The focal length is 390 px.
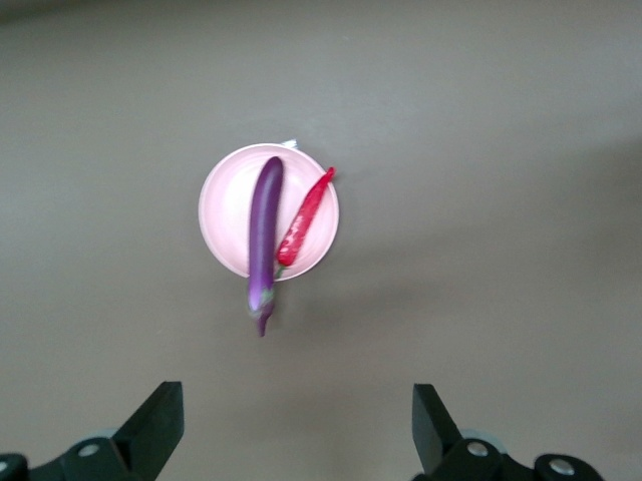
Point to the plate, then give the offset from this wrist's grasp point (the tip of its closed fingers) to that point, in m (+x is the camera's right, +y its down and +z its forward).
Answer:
(225,212), offset (-0.137, -0.110, 0.415)

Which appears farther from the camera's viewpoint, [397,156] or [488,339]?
[488,339]

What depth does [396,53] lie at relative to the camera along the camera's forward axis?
0.54 metres

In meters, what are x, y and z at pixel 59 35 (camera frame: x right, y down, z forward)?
(-0.375, -0.297, 0.547)

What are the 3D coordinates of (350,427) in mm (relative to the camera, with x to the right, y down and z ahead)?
(43, 298, 631)

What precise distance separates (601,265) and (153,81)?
2.353ft

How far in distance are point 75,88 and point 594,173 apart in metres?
0.77

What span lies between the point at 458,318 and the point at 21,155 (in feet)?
2.32

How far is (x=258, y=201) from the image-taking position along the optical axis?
0.54m

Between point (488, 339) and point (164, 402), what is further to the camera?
point (488, 339)

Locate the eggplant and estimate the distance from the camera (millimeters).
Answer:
[265,235], 542 millimeters

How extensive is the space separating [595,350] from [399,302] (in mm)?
320

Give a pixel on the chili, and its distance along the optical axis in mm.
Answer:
(306,214), 552 mm

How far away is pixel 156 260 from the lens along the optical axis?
23.53 inches

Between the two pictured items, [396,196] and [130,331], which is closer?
[396,196]

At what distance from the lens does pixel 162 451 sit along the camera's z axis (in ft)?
0.43

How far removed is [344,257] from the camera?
59.3 cm

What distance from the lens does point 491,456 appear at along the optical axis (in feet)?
0.33

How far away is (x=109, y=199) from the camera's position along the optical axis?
0.58 m

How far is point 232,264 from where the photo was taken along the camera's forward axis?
57.2cm
